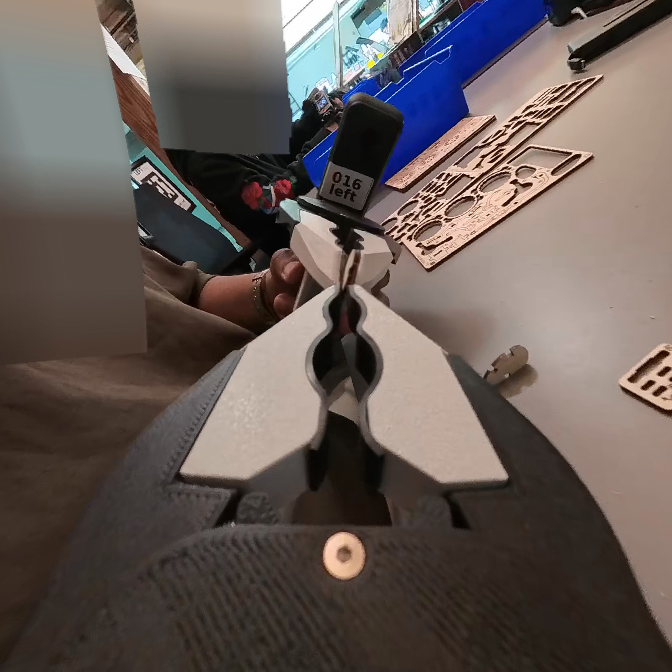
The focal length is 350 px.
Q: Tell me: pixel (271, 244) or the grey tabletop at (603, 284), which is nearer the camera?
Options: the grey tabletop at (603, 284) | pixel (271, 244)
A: the grey tabletop at (603, 284)
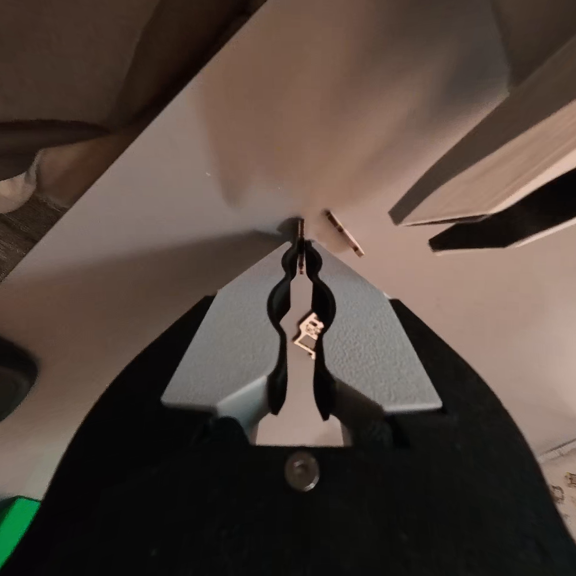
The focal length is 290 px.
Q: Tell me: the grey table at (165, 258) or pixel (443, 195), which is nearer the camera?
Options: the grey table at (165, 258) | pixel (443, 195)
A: pixel (443, 195)
